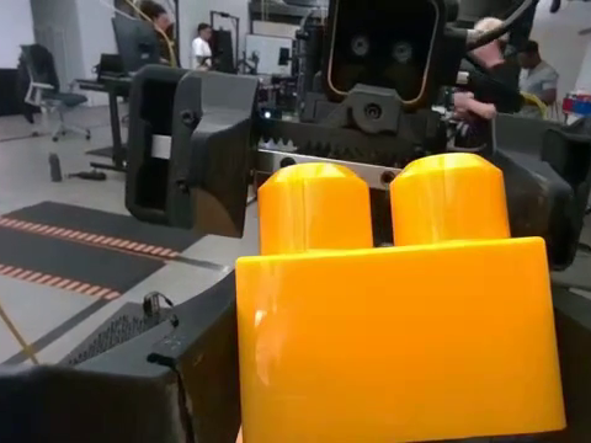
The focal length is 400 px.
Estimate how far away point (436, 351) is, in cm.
7.5
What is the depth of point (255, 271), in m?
0.08
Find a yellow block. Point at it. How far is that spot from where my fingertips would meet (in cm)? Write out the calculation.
Where the fingertips would meet: at (386, 295), depth: about 11.0 cm
Yellow block: at (399, 340), depth: about 7.6 cm
Forward = object depth - fingertip depth = 7.6 - 11.0 = -3.4 cm
Right of the fingertips: about -0.1 cm
Down from the fingertips: about 0.3 cm
Straight-line distance = sqrt(forward^2 + right^2 + down^2) = sqrt((-3.4)^2 + (-0.1)^2 + 0.3^2) = 3.4 cm
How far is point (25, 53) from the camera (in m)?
4.90
